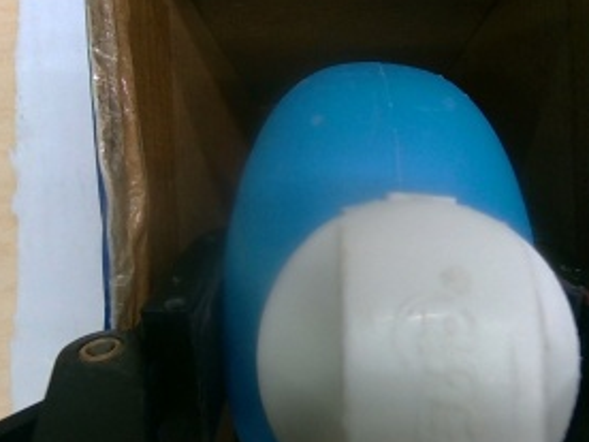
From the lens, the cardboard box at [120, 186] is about 8.3 cm away.
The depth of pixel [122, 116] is 8.3 cm.
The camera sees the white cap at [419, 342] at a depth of 5.2 cm.
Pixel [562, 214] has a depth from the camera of 9.1 cm.
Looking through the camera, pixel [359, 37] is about 15.1 cm away.
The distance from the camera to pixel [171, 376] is 7.1 cm.
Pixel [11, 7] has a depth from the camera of 27.9 cm.
